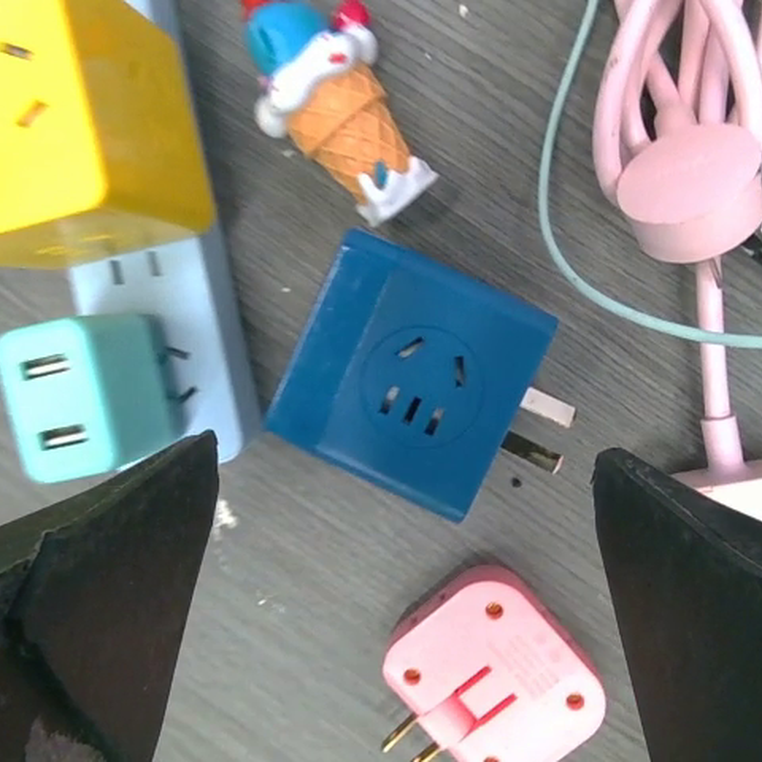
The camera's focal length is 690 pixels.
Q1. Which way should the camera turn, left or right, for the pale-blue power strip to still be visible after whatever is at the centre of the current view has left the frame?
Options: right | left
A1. left

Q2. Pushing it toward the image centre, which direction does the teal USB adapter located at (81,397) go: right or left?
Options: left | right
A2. right

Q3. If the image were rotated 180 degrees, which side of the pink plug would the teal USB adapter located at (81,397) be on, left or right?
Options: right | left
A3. right

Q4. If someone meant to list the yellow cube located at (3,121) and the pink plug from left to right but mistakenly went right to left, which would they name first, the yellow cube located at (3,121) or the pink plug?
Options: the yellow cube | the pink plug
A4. the pink plug

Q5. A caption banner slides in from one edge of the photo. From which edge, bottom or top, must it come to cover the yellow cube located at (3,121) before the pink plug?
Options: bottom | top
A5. top

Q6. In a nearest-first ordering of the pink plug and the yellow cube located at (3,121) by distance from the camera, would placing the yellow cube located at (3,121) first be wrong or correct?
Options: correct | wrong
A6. correct

